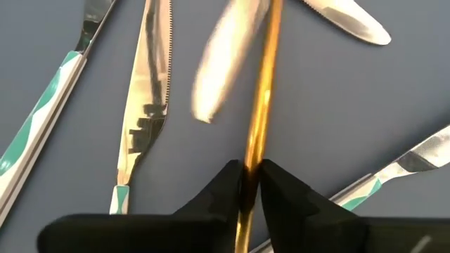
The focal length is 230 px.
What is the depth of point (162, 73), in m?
0.101
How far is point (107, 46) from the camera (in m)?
0.101
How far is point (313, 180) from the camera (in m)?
0.103
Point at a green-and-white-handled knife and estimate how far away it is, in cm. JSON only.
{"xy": [144, 105], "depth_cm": 10.0}
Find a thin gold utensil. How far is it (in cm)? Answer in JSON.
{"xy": [261, 105], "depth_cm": 10.0}
